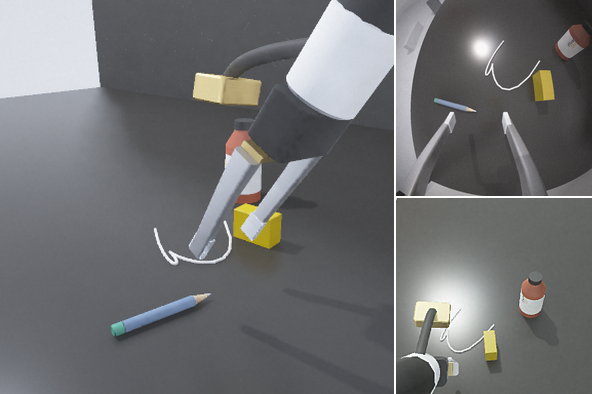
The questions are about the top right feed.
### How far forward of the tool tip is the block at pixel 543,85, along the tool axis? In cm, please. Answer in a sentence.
The along-axis distance from the fingertips to the block at pixel 543,85 works out to 2.9 centimeters.

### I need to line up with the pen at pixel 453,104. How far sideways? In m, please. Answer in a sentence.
Taken left-right from the claw, the pen at pixel 453,104 is located 0.056 meters to the left.

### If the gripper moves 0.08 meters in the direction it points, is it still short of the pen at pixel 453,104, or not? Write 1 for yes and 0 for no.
0

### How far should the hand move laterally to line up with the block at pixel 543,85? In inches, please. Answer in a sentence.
To line the gripper up with the block at pixel 543,85, it needs to move 4.3 inches to the right.

